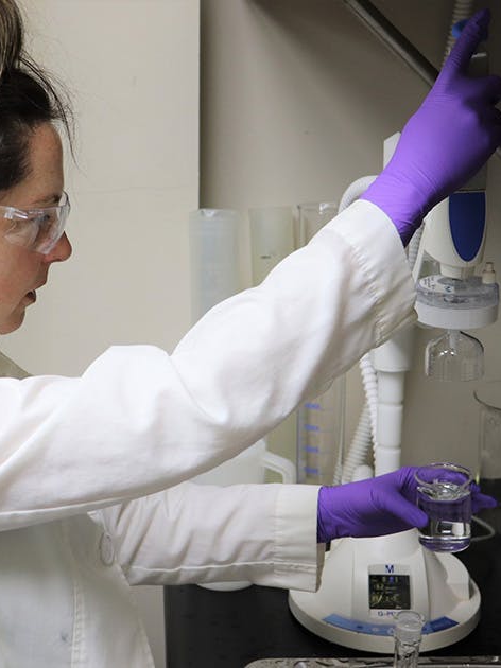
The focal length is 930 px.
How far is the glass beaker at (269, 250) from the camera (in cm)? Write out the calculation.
Edges: (254, 208), (257, 284)
Real size ~ 14.7 cm
Apparent size = sqrt((257 - 254)**2 + (284 - 208)**2) = 76 px
Depth = focal length * real size / apparent size = 930 * 14.7 / 76 = 179.9 cm
